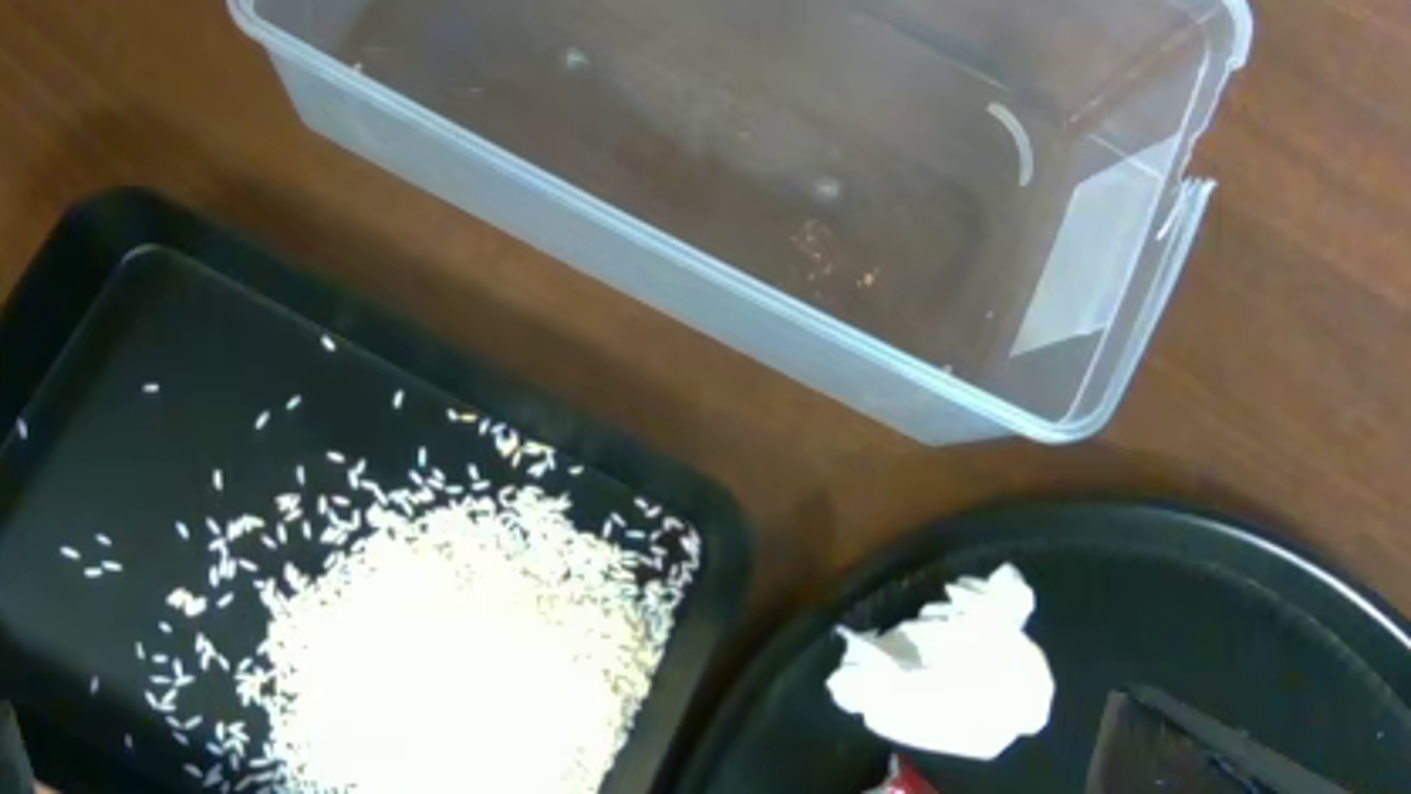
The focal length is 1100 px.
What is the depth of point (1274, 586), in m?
0.431
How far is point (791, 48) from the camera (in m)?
0.470
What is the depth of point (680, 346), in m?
0.438
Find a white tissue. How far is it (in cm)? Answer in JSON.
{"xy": [946, 684], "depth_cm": 38.0}
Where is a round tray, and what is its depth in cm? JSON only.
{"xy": [1193, 609], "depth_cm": 43.2}
